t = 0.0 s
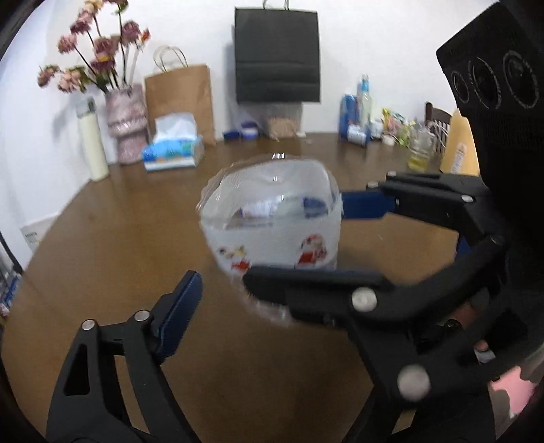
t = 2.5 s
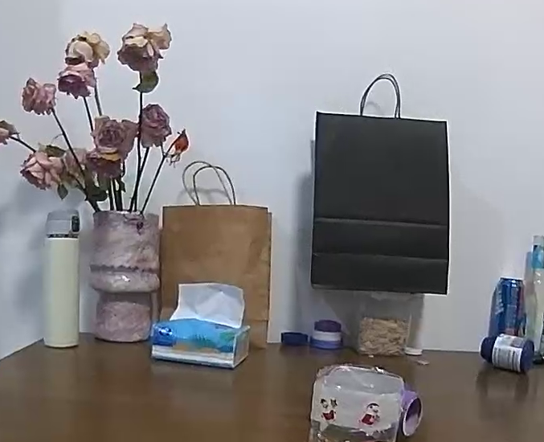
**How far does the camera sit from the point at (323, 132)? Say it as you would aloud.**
eighty-nine centimetres

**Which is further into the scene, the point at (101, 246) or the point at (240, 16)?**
the point at (240, 16)

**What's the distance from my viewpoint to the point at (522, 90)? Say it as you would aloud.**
one hundred four centimetres

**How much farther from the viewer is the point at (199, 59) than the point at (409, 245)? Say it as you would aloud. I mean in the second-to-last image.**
twenty-seven centimetres

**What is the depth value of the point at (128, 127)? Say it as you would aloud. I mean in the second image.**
seventy-eight centimetres

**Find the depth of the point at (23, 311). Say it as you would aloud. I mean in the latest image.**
ninety-four centimetres

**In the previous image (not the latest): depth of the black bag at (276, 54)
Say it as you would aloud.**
forty-six centimetres

